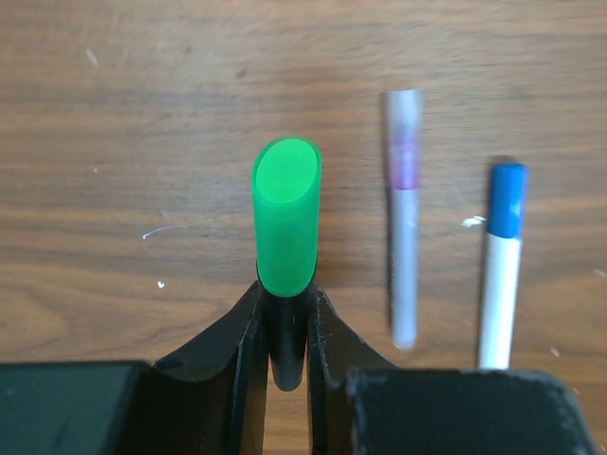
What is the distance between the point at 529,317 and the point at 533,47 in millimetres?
122

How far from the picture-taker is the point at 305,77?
14.6 cm

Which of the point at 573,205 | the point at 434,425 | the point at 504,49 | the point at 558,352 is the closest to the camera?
the point at 434,425

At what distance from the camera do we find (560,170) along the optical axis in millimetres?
154

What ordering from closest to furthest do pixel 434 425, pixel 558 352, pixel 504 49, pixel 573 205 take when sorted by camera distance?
pixel 434 425 → pixel 504 49 → pixel 573 205 → pixel 558 352

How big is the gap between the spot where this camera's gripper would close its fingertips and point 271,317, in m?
0.039

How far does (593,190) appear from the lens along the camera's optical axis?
157 mm

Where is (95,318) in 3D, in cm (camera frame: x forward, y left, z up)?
(19.2, 11.2, -4.6)

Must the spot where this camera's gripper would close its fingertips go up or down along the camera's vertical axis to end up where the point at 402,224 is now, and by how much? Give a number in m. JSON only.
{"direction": "up", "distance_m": 0.027}

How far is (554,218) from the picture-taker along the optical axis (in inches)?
6.38

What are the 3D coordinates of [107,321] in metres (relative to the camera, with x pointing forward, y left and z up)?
(0.193, 0.106, -0.048)

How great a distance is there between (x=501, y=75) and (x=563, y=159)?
45 mm

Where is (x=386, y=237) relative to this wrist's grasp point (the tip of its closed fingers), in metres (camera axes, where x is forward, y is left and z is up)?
(0.020, -0.043, 0.021)

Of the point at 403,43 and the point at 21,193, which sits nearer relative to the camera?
the point at 403,43

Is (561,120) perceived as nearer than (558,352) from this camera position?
Yes

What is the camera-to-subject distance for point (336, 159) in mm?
157

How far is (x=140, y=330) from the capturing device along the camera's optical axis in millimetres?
193

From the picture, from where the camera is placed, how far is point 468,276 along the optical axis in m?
0.174

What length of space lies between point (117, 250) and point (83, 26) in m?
0.096

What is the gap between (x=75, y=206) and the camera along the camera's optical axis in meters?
0.170

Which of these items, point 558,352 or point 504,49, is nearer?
point 504,49

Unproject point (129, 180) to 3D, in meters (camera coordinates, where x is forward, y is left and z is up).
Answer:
(0.164, 0.081, 0.022)

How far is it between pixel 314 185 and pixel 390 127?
77mm

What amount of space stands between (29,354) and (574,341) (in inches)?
11.41

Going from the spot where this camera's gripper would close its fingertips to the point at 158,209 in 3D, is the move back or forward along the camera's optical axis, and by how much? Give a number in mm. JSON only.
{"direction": "forward", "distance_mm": 20}

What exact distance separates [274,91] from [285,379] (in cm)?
11.1

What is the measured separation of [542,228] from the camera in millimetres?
164
